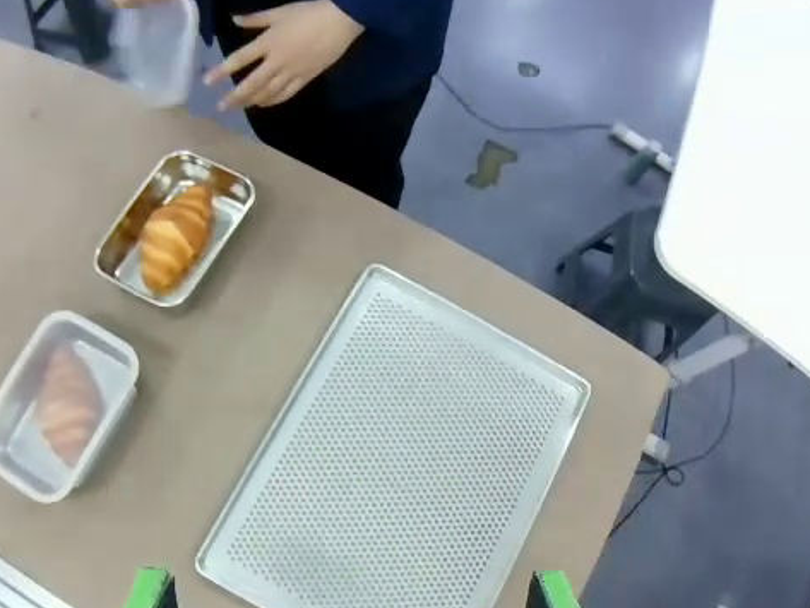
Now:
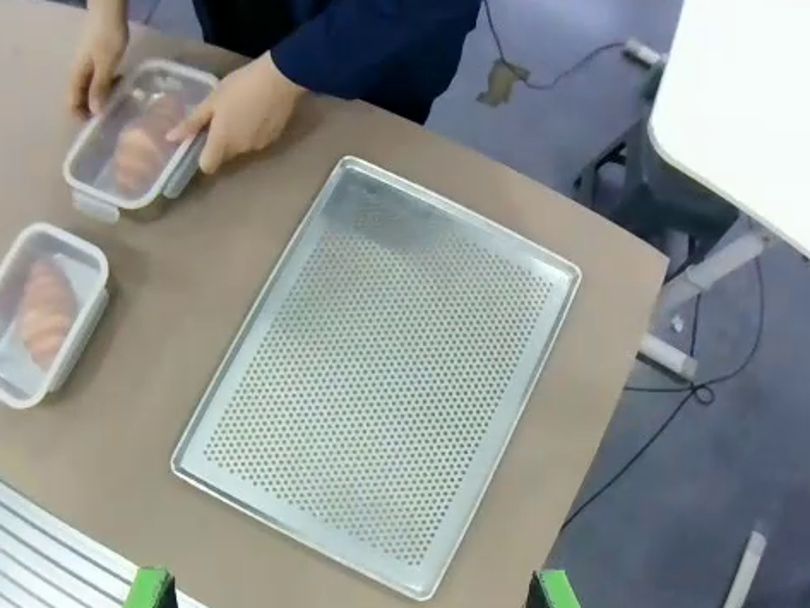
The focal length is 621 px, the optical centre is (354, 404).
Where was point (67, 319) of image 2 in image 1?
[92, 413]
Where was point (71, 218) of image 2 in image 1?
[94, 307]
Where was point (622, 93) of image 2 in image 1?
[607, 178]
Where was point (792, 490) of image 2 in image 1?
[757, 565]
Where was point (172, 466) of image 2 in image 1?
[196, 564]
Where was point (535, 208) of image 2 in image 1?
[549, 321]
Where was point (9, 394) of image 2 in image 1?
[32, 487]
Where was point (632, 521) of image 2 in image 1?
[604, 598]
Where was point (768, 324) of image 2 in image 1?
[738, 407]
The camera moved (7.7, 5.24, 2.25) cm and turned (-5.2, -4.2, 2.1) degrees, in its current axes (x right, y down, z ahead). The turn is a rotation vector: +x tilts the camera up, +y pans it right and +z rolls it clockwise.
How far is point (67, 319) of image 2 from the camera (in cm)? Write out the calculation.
Same point in image 1: (92, 413)
Lens distortion: too large to triangulate
Depth ≈ 64.1 cm
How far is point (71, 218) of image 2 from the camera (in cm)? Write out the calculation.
Same point in image 1: (94, 307)
Lens distortion: too large to triangulate
Depth ≈ 68.0 cm
